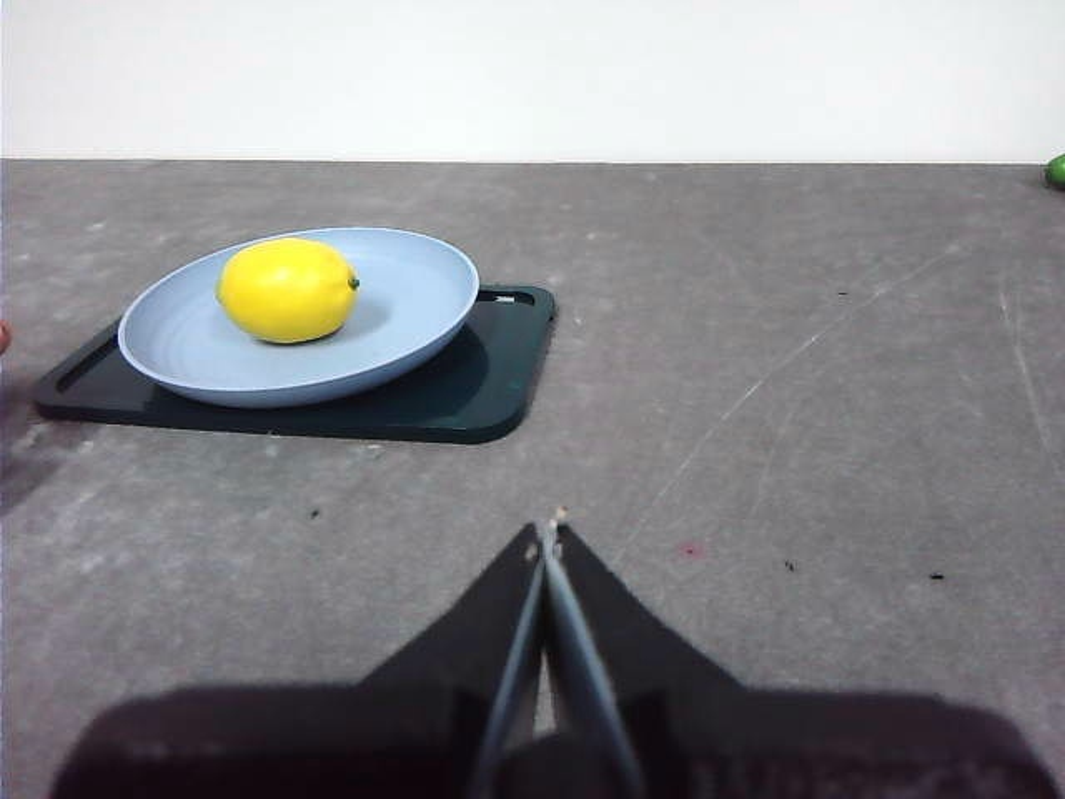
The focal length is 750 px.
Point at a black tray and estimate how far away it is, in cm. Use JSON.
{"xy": [483, 375], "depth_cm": 40.3}
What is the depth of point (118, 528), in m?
0.32
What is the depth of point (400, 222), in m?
0.62
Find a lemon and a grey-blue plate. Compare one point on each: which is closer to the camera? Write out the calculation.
Lemon: pixel (290, 290), depth ≈ 39.8 cm
Grey-blue plate: pixel (426, 298), depth ≈ 45.8 cm
Depths: 39.8 < 45.8
Closer to the camera: lemon
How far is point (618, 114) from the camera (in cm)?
71.6
